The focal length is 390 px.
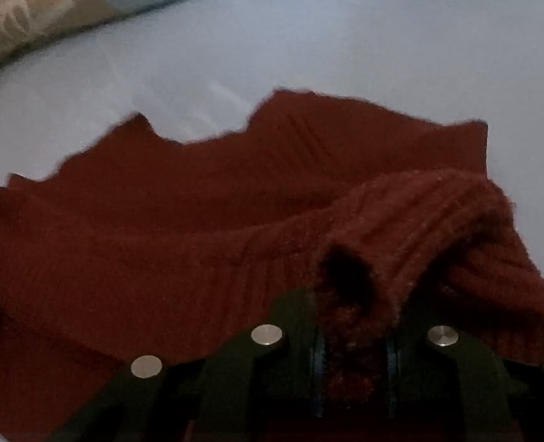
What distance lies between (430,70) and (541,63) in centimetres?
9.1

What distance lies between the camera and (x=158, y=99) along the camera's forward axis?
1.218 ft

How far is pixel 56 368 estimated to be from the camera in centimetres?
21.4

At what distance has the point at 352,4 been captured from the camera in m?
0.348

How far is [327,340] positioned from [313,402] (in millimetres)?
17

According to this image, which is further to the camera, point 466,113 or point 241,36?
point 241,36

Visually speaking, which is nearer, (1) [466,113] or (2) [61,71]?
(1) [466,113]

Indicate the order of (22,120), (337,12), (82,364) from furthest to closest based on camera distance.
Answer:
(22,120) > (337,12) > (82,364)

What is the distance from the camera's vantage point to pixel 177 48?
16.67 inches

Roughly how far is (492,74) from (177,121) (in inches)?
10.47

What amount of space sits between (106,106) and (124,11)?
26.5cm

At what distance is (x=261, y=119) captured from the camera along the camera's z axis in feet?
0.886

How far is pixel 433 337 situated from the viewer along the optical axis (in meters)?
0.074

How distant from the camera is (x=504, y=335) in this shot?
3.65 inches

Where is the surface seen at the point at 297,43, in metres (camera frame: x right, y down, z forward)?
(0.020, -0.167, 0.339)

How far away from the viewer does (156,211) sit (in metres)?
0.251

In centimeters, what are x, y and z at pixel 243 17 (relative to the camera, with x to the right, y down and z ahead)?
(-4.1, -23.3, 40.8)

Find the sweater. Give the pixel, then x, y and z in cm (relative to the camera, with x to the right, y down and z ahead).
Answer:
(221, 217), at (-2.9, -0.2, 22.7)
